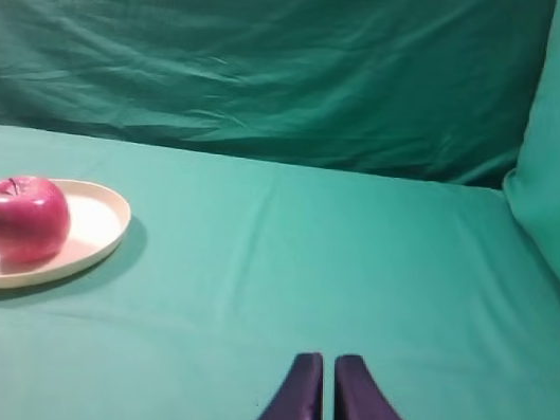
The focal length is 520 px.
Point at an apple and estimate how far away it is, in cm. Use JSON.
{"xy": [28, 212], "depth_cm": 45.5}
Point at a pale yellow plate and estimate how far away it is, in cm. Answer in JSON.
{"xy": [98, 212], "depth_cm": 56.8}
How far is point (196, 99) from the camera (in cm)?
73.3
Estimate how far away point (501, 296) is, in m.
0.508
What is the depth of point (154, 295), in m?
0.468
